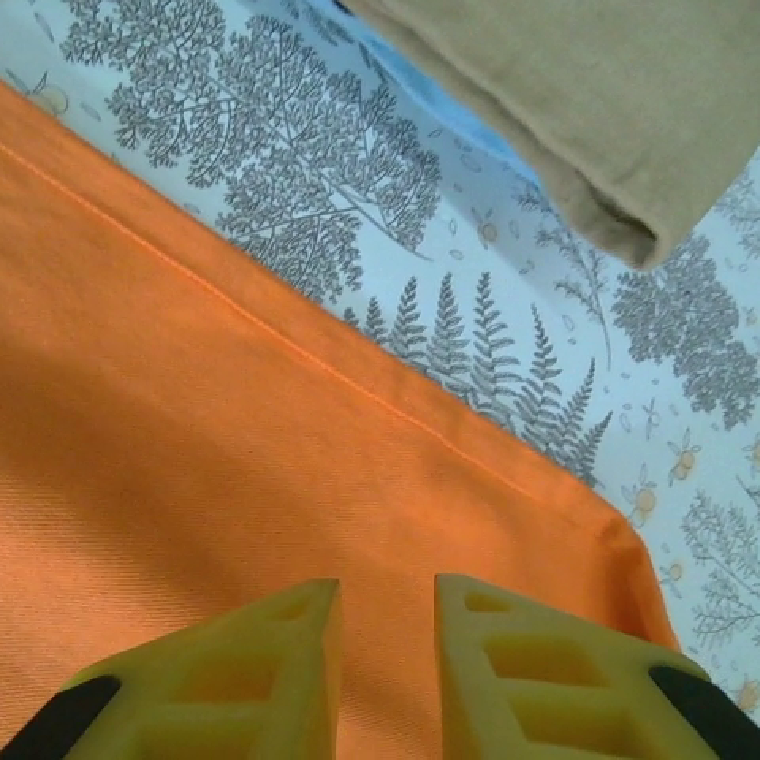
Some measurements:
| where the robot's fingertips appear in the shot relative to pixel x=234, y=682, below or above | Above |
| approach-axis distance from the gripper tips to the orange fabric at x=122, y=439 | 102 mm |
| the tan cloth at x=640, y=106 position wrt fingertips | Right 86 mm / up 65 mm / forward 153 mm |
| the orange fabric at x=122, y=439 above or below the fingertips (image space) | Above |
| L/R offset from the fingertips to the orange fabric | Left 84 mm |
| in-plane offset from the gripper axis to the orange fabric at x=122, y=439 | Left 84 mm / down 33 mm |
